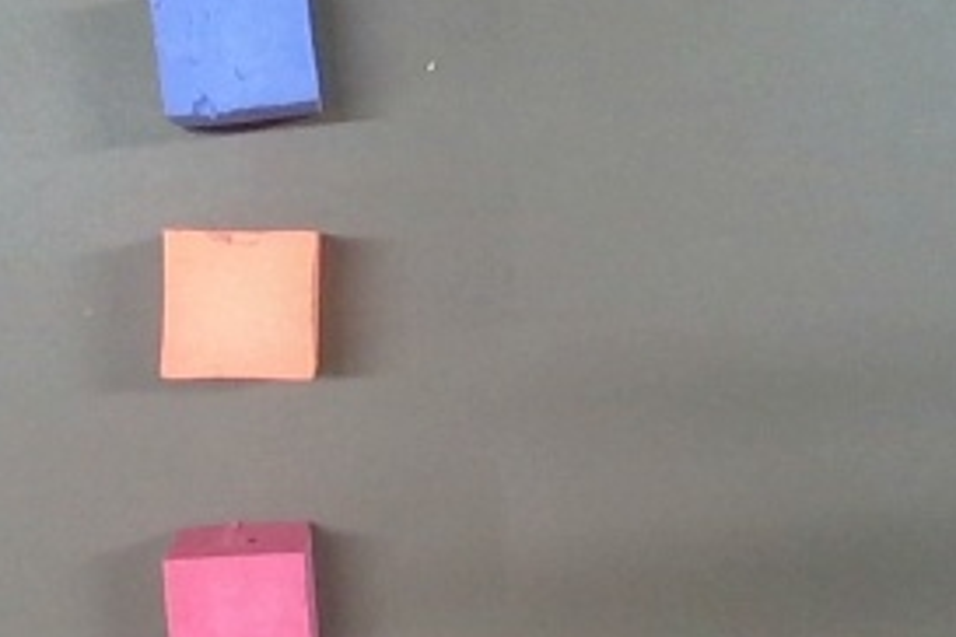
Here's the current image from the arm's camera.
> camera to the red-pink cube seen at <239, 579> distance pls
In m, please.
About 0.565 m.
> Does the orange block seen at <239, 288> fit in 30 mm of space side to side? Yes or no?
No
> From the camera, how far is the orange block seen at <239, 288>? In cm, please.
Its depth is about 54.6 cm.
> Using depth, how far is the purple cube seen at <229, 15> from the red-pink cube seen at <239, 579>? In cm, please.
Approximately 22.4 cm.
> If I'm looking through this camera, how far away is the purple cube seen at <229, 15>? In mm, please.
It's 525 mm away.
